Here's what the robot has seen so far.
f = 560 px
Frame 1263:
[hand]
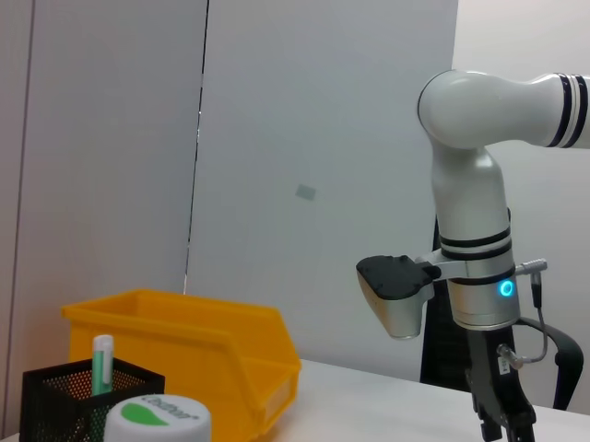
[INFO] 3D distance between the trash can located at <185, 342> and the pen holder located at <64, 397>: 0.168 metres
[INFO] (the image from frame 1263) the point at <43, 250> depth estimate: 0.601 metres
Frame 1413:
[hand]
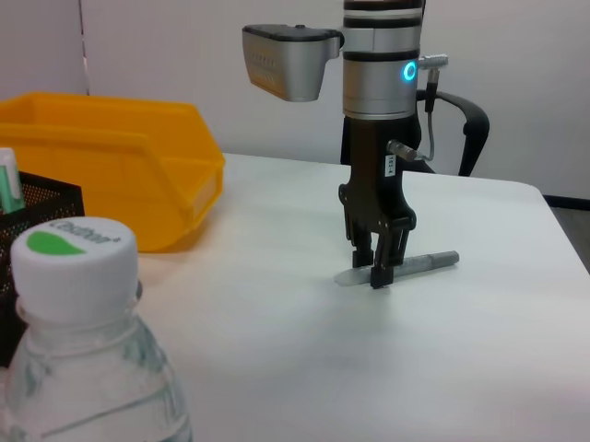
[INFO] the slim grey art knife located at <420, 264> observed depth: 0.520 metres
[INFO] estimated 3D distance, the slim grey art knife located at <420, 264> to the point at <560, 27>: 2.339 metres
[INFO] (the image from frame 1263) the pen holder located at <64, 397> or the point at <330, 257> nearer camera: The pen holder located at <64, 397>
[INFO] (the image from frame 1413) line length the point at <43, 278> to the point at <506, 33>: 2.654 metres
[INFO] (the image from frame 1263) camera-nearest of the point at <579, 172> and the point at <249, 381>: The point at <249, 381>
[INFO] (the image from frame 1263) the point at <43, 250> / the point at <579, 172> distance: 2.389 metres
